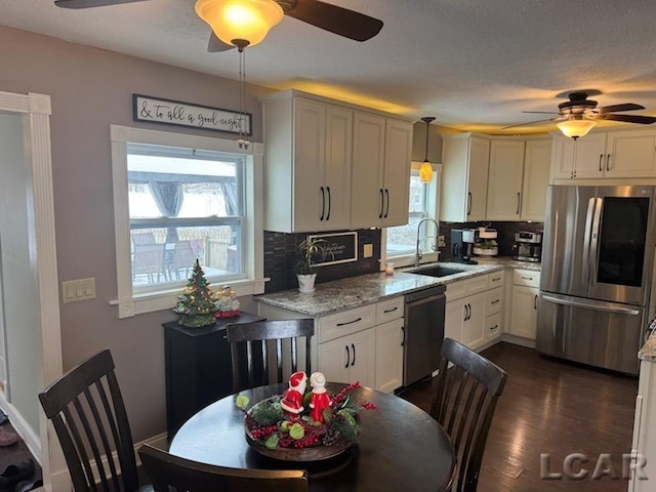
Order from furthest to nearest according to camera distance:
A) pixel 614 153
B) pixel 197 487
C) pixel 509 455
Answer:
pixel 614 153, pixel 509 455, pixel 197 487

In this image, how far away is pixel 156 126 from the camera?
8.72ft

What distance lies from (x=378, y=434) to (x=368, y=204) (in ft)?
7.49

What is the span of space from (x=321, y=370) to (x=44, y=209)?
1.82m

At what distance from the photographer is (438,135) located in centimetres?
487

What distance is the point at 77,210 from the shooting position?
239 centimetres

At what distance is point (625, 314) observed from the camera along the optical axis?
13.1ft

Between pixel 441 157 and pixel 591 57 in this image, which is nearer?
pixel 591 57

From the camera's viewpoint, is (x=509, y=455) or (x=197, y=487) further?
(x=509, y=455)

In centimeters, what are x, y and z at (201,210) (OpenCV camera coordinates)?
(-85, -24, 305)

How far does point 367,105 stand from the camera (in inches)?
149

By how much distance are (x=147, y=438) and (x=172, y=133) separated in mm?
1839

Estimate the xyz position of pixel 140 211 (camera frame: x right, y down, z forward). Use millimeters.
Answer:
(-1121, -206, 2736)

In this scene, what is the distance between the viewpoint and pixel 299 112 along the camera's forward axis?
3033mm

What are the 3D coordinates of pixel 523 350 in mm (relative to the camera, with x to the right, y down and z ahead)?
(2065, 1100, 4828)

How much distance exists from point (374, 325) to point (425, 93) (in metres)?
1.74

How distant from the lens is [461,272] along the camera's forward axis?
4512 millimetres

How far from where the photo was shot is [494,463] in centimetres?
273

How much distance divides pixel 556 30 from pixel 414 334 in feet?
7.69

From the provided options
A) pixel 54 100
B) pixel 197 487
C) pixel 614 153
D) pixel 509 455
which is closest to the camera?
pixel 197 487

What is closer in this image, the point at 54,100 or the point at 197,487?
the point at 197,487

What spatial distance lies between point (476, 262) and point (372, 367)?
7.07ft

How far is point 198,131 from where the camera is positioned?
2.85 meters
